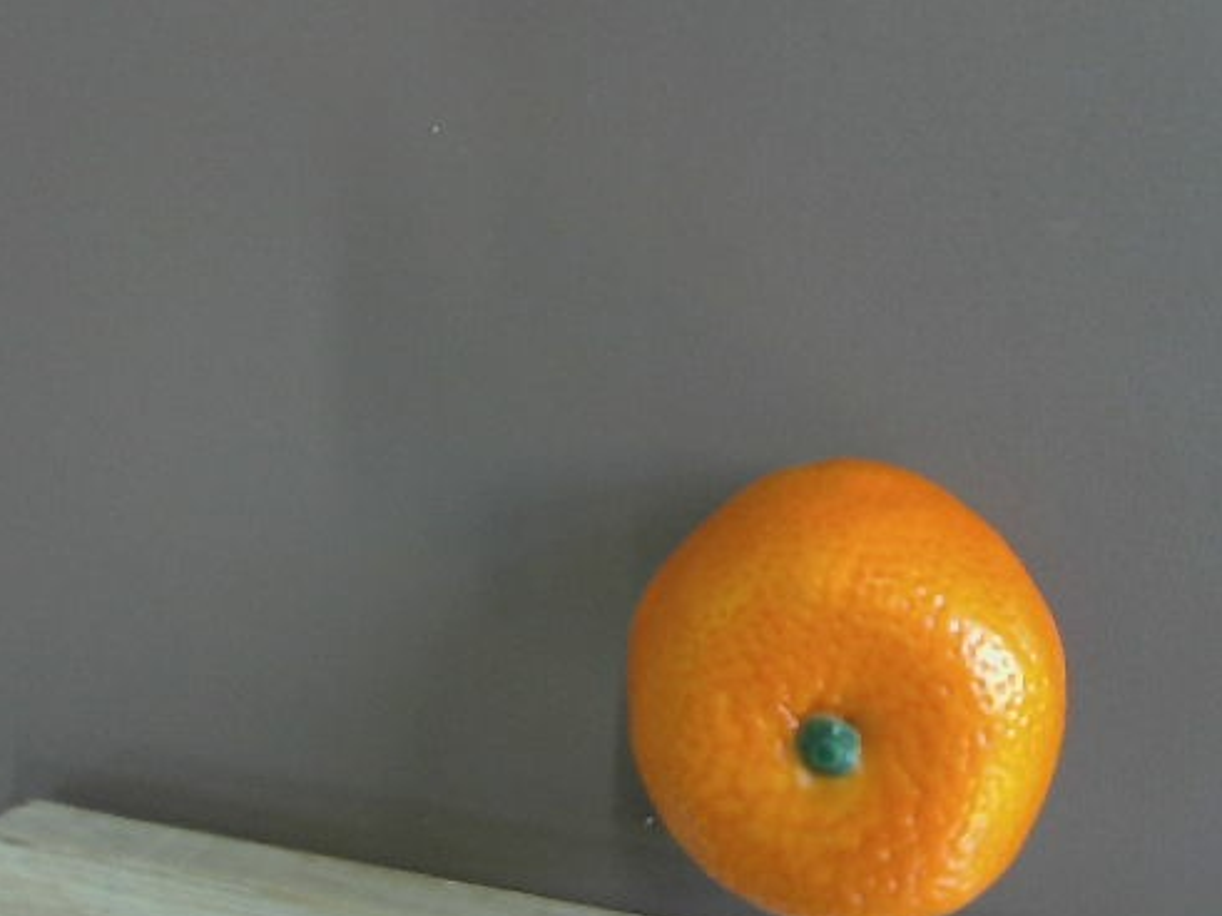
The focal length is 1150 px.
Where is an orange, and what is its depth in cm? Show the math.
Pixel: (847, 670)
Opposite edges: (628, 694), (1063, 694)
Size in the image = 1063 - 628 = 435 px
True size: about 6.8 cm
Depth = focal length * true size / size in the image = 1150 * 6.8 / 435 = 18.0 cm
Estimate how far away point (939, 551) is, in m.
0.17
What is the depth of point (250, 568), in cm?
23.9
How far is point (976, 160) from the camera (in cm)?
21.8
